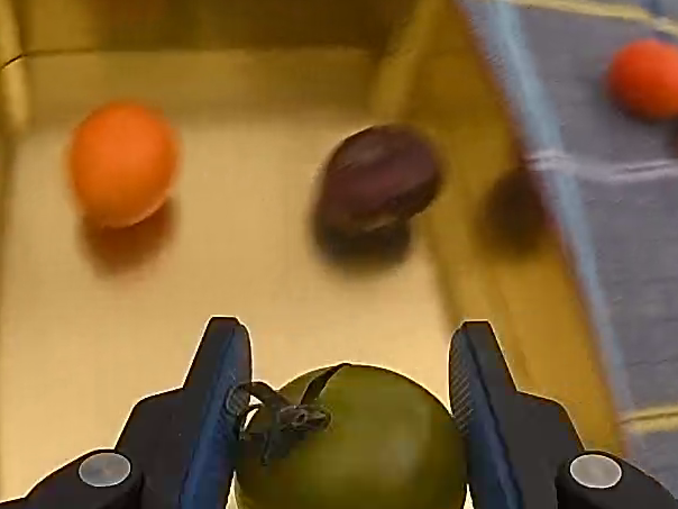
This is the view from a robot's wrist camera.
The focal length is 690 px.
**Question:** If the dark brown fruit located at <376, 180> is the reference, is the green tomato located at <354, 472> closer to the camera or farther away?
**Answer:** closer

**Question:** Please state how far the dark brown fruit located at <376, 180> has to travel left/right, up/down and forward/back, in directions relative to the camera, to get to the gold tin located at <7, 253>. Measure in millimeters.
**Answer:** left 120, down 24 and back 15

**Question:** For grasp planning: is the width of the dark brown fruit located at <376, 180> more than 90 mm? Return a boolean.
**Answer:** false

**Question:** Direction check: does moving the gold tin located at <7, 253> to the green tomato located at <354, 472> mean going left or right in the image?
**Answer:** right

